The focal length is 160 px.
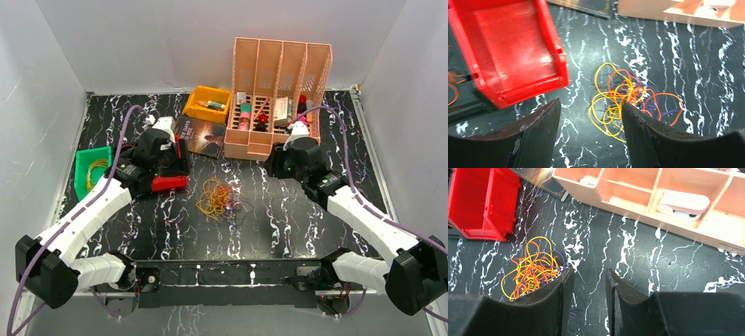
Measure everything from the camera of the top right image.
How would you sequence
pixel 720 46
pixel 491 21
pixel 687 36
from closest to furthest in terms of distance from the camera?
pixel 491 21, pixel 687 36, pixel 720 46

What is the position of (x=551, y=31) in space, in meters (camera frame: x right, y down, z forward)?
(-0.064, -0.075, 0.225)

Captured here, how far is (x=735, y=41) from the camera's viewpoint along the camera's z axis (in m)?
0.44

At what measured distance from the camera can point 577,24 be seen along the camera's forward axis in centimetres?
31.4

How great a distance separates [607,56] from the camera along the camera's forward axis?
335mm

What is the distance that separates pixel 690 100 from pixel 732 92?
0.15 m

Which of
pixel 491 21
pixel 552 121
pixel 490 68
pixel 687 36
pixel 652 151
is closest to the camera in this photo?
pixel 652 151

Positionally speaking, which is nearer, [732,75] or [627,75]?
[627,75]

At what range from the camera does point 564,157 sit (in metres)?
0.32

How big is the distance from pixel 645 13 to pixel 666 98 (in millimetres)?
199

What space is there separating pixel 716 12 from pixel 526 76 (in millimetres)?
444

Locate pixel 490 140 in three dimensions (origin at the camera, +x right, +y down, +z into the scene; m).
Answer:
(-0.033, 0.017, 0.047)

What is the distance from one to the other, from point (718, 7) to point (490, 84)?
1.549 ft

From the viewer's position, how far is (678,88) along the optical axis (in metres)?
0.39

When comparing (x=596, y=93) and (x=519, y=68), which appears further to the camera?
(x=596, y=93)

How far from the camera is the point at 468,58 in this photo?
0.637ft

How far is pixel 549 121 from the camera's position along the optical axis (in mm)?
110

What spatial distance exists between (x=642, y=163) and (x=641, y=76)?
0.29 meters

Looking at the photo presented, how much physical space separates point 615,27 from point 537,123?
295 millimetres

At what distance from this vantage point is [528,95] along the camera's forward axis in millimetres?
257

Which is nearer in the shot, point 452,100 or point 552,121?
point 552,121

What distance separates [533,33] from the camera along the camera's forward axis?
0.29m

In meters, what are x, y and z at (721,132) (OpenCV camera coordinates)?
(0.343, 0.132, 0.440)
